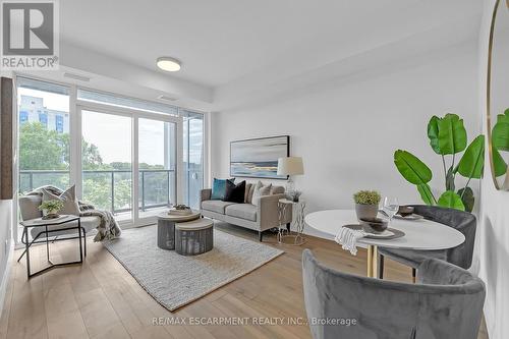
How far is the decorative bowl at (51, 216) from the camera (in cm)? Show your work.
Endpoints: (41, 217), (59, 215)
Real size ~ 19.8 cm
Apparent size = sqrt((59 - 41)**2 + (217 - 215)**2) = 18 px
Focal length ~ 230 px
Depth = focal length * real size / apparent size = 230 * 19.8 / 18 = 253.0 cm
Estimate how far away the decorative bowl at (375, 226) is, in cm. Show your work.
Endpoints: (360, 224), (387, 224)
Real size ~ 14.1 cm
Apparent size = 387 - 360 = 27 px
Depth = focal length * real size / apparent size = 230 * 14.1 / 27 = 120.1 cm
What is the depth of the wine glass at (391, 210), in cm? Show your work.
Endpoints: (390, 196), (390, 221)
Real size ~ 15.2 cm
Apparent size = 221 - 196 = 25 px
Depth = focal length * real size / apparent size = 230 * 15.2 / 25 = 139.8 cm
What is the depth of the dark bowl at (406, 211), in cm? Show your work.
Endpoints: (398, 211), (413, 211)
Real size ~ 11.5 cm
Apparent size = 413 - 398 = 15 px
Depth = focal length * real size / apparent size = 230 * 11.5 / 15 = 176.3 cm
